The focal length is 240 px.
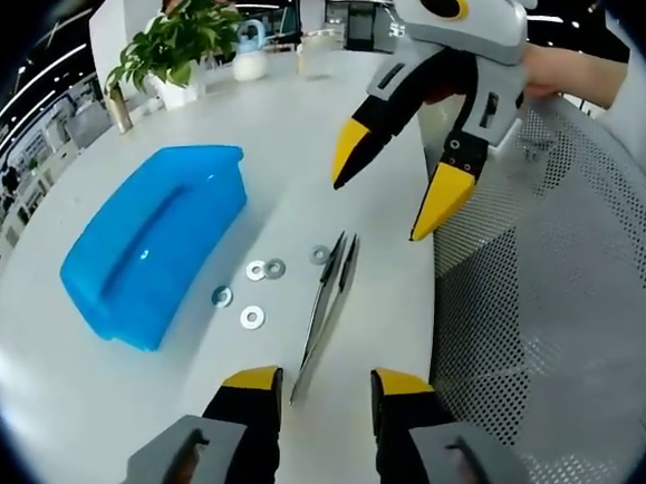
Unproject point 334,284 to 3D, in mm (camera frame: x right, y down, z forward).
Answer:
(8, 29, 156)

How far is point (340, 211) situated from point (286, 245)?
0.184 ft

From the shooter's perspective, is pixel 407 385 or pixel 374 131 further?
pixel 374 131

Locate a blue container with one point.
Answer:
(154,239)

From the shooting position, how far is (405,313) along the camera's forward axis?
141 millimetres

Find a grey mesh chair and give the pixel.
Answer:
[550,301]

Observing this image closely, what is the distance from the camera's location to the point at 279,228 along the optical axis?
0.189 meters

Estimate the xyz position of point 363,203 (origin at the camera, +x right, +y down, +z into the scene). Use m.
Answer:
(0.035, -0.034, 0.205)

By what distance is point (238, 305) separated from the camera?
0.148 metres

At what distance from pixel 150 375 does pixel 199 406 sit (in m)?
0.047

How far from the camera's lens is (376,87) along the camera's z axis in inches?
5.06

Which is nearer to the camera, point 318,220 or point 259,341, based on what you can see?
point 259,341

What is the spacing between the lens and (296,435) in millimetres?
97

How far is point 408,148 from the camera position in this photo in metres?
0.269

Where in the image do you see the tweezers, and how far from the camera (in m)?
[326, 310], 0.145 m

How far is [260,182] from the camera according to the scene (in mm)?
229

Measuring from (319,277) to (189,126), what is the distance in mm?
416

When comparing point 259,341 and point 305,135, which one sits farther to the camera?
point 305,135

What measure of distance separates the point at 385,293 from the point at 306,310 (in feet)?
0.176

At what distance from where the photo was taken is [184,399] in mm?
105
